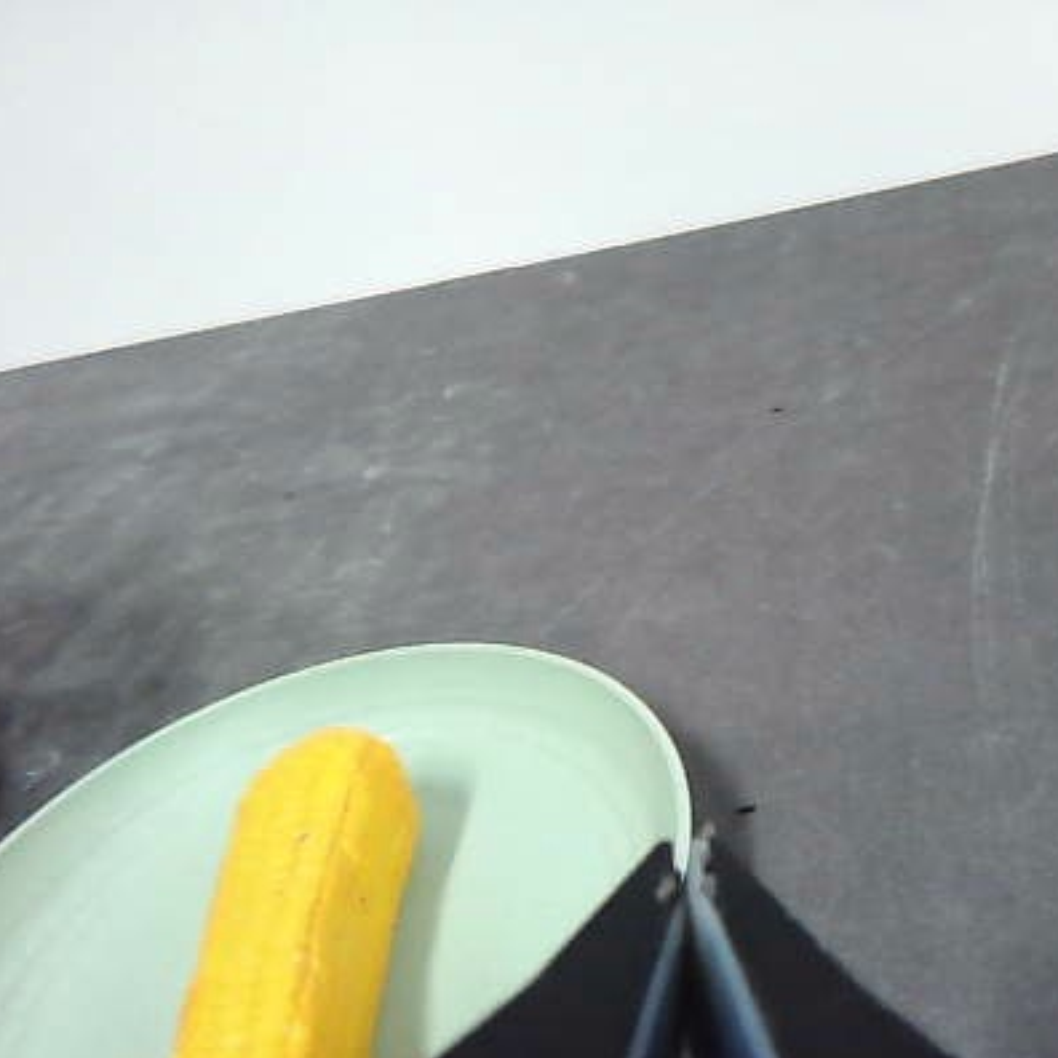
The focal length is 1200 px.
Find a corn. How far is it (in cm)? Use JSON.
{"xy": [308, 917], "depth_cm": 25.9}
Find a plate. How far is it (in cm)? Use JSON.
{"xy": [565, 776], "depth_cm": 32.9}
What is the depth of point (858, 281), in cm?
61.2
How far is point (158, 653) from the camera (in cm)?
45.4
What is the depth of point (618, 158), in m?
0.735
